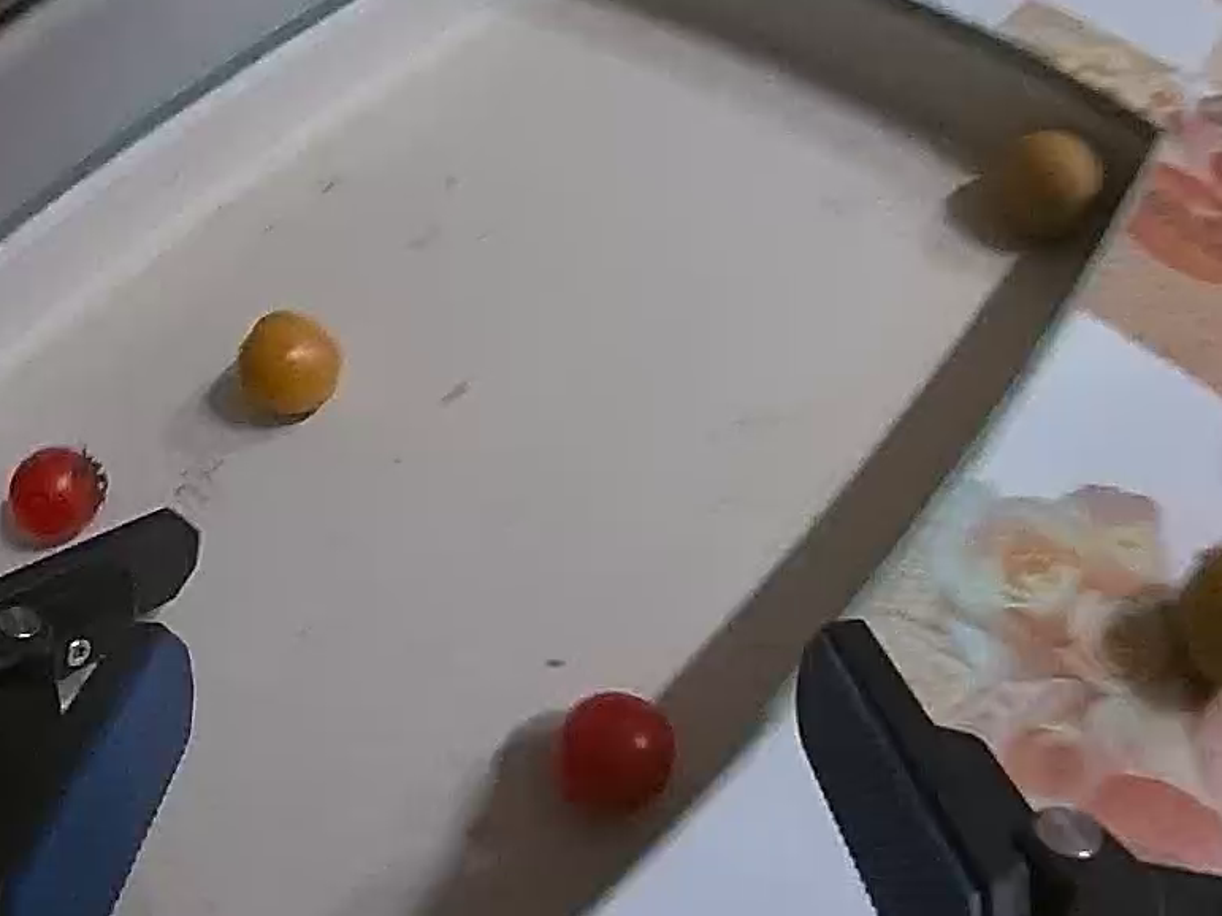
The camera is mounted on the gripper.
**Question:** Suppose someone exchanges the positions of the brown fruit at (1048, 178) and the tan round fruit at (290, 357); where would the tan round fruit at (290, 357) sit relative to the brown fruit at (1048, 178) in the photo, left or right?
**Answer:** right

**Question:** Would a hand coming straight in from the right edge of the frame pass the tan round fruit at (290, 357)'s horizontal position before reaching the brown fruit at (1048, 178)'s?
**Answer:** no

**Question:** Rotate this image 180 degrees: would the brown fruit at (1048, 178) then appear higher than the tan round fruit at (290, 357)?
**Answer:** no

